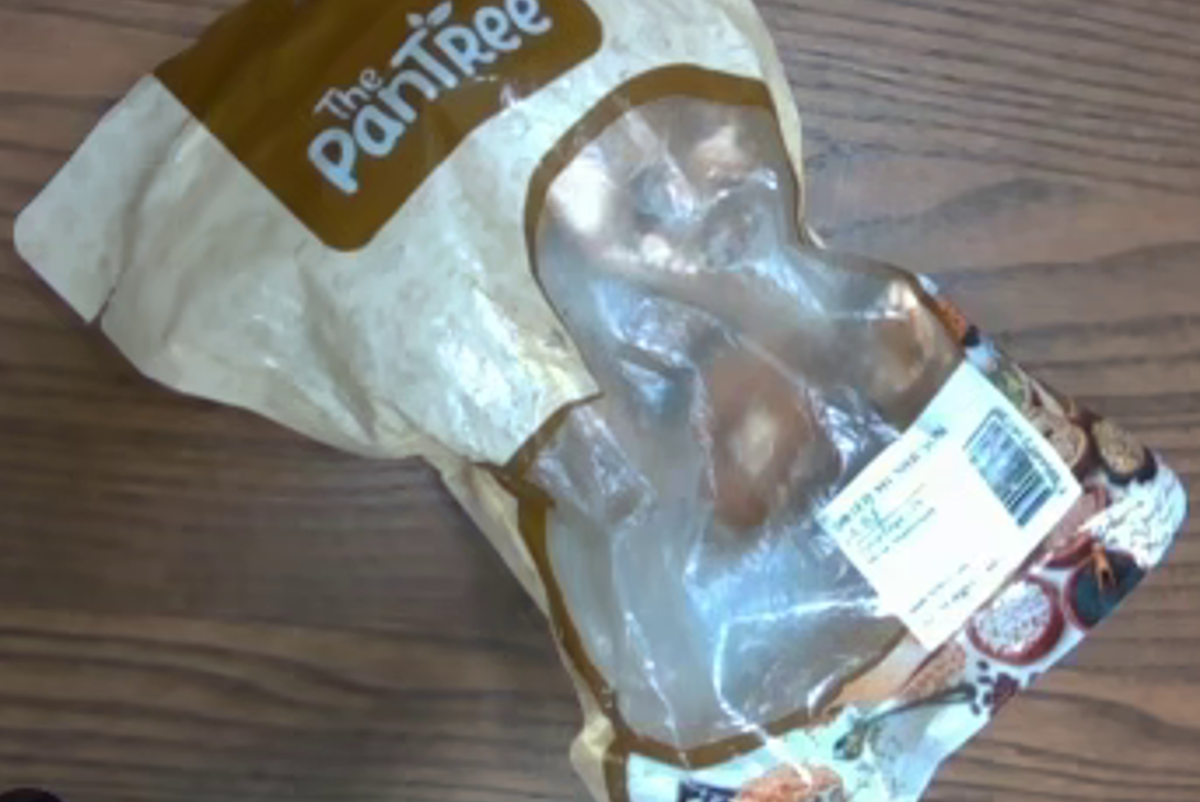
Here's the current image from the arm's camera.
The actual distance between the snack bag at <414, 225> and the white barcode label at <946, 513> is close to 12 centimetres.
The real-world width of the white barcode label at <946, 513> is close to 5 centimetres.
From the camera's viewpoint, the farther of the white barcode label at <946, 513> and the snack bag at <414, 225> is the white barcode label.
